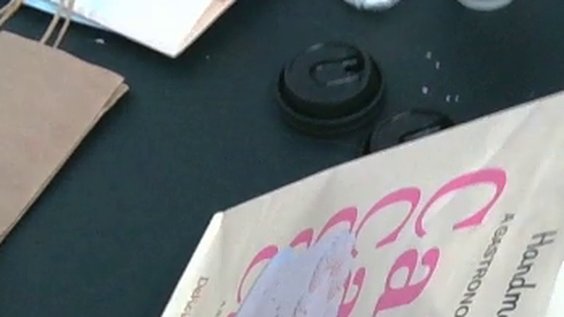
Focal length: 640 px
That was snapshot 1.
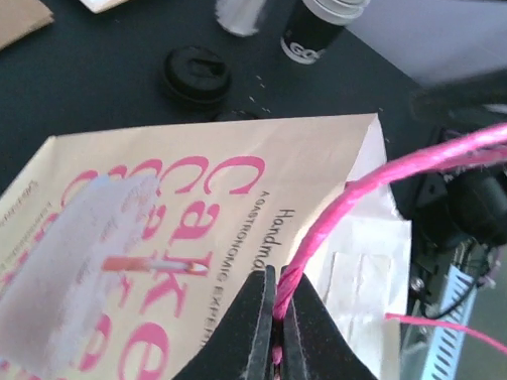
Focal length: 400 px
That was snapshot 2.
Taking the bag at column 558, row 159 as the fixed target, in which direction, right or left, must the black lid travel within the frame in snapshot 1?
right
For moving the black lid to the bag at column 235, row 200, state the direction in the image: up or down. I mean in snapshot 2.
down
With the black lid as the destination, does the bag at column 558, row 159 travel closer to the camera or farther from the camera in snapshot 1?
farther
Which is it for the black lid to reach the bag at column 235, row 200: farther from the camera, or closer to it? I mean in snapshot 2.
closer
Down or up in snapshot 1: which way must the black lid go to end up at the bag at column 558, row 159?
down
